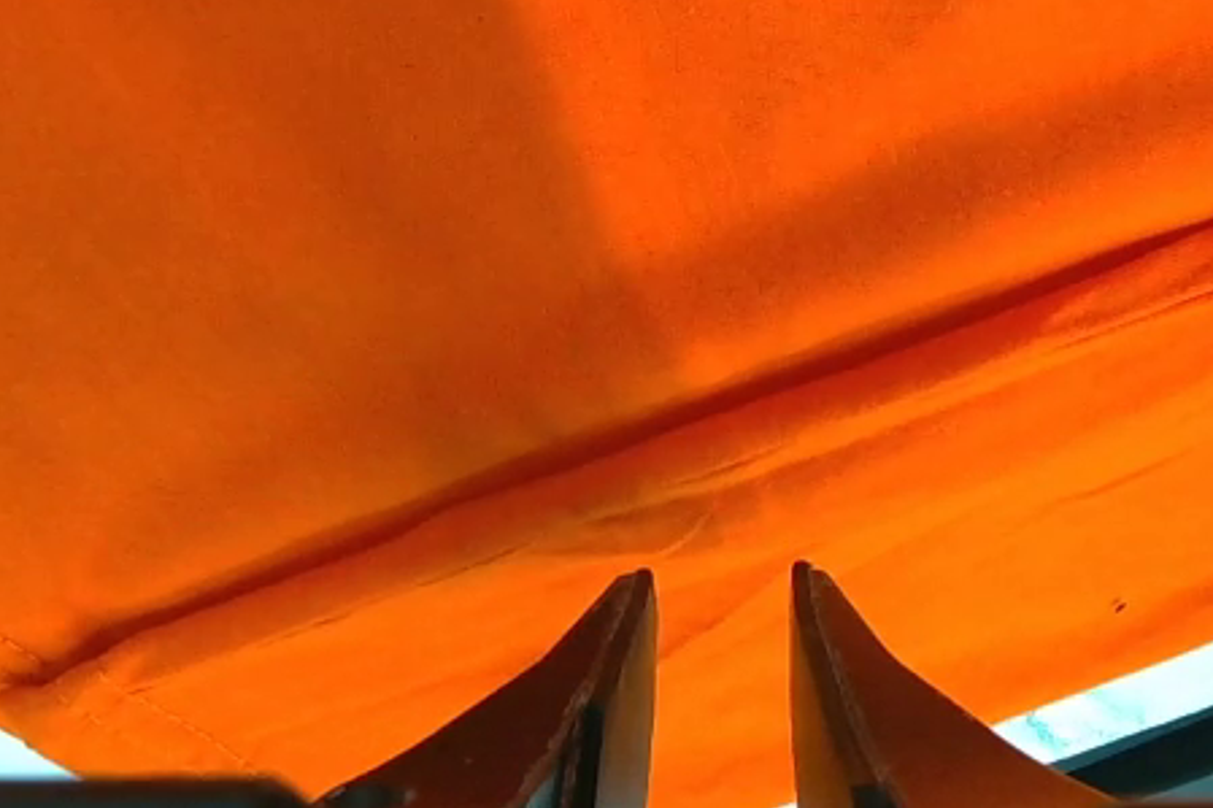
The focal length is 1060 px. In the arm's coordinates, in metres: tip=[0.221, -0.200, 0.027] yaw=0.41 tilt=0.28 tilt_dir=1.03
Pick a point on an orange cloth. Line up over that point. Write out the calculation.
Orange cloth: at (403, 225)
Going straight down, the gripper lands at: (694, 517)
Error right in the image ≈ -0.032 m
Error up in the image ≈ 0.053 m
Image right, in the arm's axes = (cos(yaw), sin(yaw)) = (cos(0.41), sin(0.41)) = (0.917, 0.399)
Image up, in the arm's axes = (-sin(yaw), cos(yaw)) = (-0.399, 0.917)
Move = error right * image right + error up * image up = -0.032 * (0.917, 0.399) + 0.053 * (-0.399, 0.917) = (-0.050, 0.036) m
New position = tip + move = (0.221, -0.200) + (-0.050, 0.036) = (0.171, -0.164) m
Distance to move = sqrt((-0.050)^2 + 0.036^2) = 0.062 m
Lined up before the move (within 0.02 m)? 0.062 >= 0.02, so no
